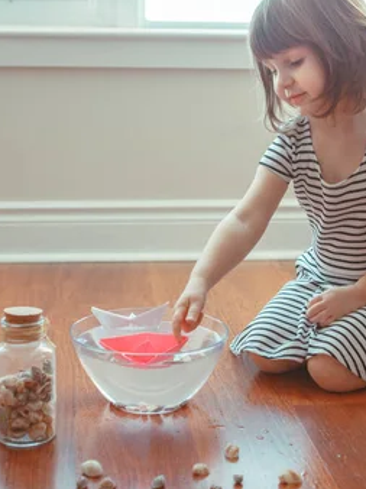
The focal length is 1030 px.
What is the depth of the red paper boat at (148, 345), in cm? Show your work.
Endpoints: (99, 342), (186, 342)
Actual size ≈ 11.8 cm
Size in the image = 186 - 99 = 87 px
Distance from the camera = focal length × actual size / size in the image = 1030 × 11.8 / 87 = 139.7 cm
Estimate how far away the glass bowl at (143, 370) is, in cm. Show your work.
Endpoints: (70, 337), (228, 337)
Actual size ≈ 20.4 cm
Size in the image = 228 - 70 = 158 px
Distance from the camera = focal length × actual size / size in the image = 1030 × 20.4 / 158 = 133.0 cm
